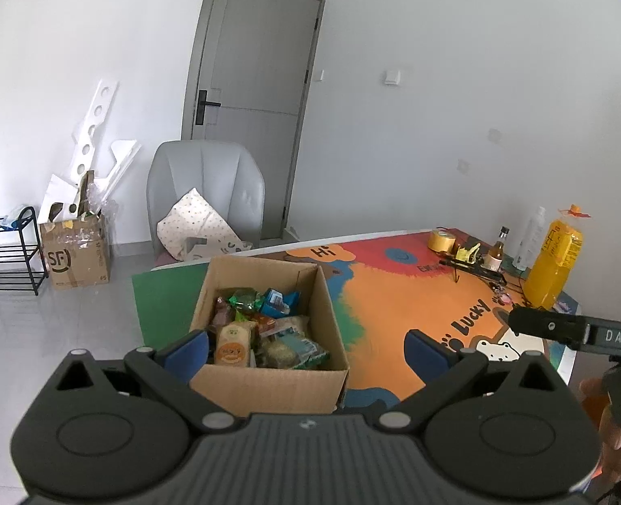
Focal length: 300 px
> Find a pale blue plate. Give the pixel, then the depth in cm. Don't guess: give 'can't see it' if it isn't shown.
can't see it
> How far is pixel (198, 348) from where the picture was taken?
approximately 11.9 centimetres
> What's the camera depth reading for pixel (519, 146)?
approximately 91.9 centimetres
